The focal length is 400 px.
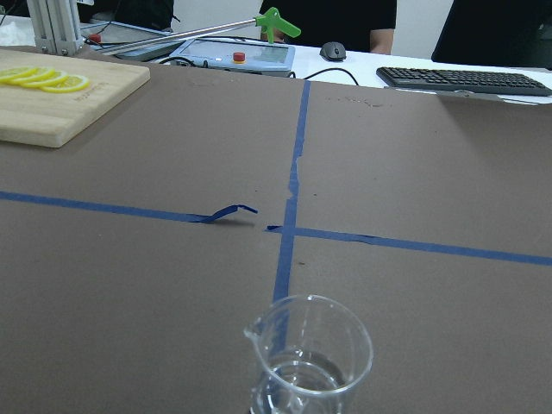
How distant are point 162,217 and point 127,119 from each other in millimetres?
202

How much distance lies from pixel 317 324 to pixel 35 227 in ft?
0.727

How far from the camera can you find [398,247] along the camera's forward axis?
318mm

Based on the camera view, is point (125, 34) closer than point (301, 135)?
No

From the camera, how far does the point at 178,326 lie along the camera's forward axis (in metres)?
0.238

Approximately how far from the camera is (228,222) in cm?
32.5

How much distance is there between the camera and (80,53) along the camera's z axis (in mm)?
632

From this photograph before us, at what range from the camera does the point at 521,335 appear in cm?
25.4

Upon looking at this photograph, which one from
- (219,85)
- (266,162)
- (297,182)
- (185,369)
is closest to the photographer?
(185,369)

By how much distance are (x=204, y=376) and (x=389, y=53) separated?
1505 millimetres

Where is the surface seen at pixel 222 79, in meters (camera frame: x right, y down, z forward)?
(-0.083, -0.195, 0.616)

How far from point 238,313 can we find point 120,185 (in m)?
0.179

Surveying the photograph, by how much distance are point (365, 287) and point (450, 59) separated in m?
0.556

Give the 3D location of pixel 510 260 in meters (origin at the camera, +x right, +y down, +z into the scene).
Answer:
(0.185, 0.043, 0.316)

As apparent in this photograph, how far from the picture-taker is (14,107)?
1.411 feet

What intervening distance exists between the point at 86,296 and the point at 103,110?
287 millimetres

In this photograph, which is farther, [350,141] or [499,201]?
[350,141]

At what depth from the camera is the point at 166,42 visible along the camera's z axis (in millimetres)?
999

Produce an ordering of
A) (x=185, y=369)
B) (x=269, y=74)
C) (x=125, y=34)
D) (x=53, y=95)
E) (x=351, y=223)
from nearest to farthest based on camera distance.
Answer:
(x=185, y=369) → (x=351, y=223) → (x=53, y=95) → (x=269, y=74) → (x=125, y=34)

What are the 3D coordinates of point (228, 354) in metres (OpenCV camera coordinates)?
(-0.027, 0.084, 0.225)

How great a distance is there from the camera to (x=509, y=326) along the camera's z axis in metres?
0.260

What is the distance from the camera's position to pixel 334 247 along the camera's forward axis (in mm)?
310
